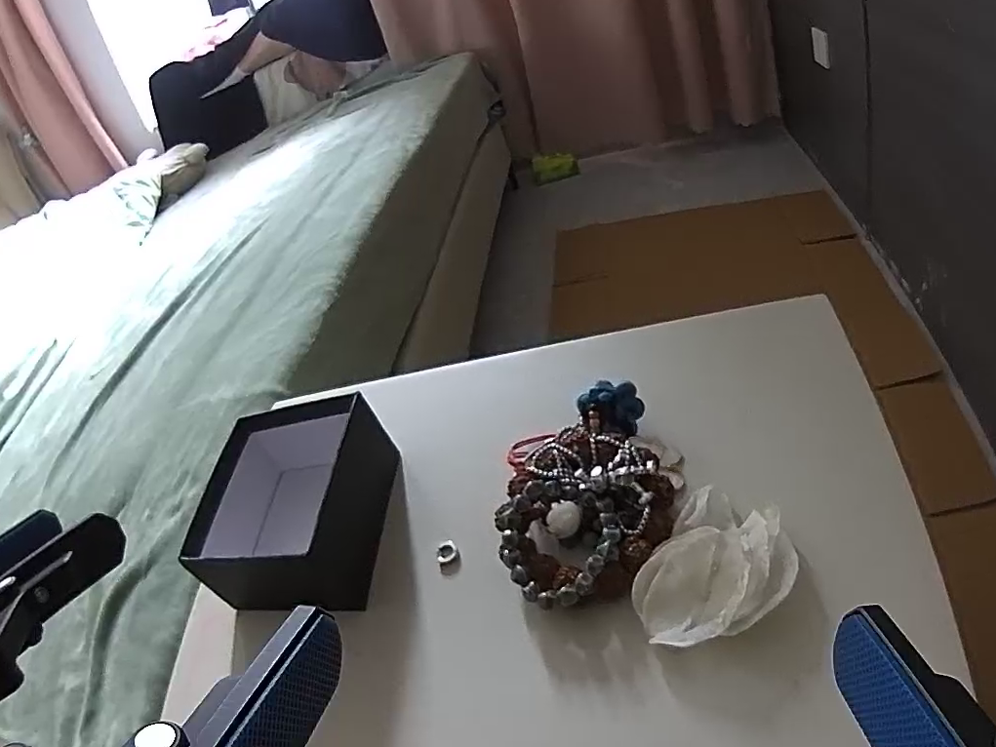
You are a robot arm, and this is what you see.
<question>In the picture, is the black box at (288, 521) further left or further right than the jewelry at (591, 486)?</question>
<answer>left</answer>
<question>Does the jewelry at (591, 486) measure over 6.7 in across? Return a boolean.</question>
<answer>False</answer>
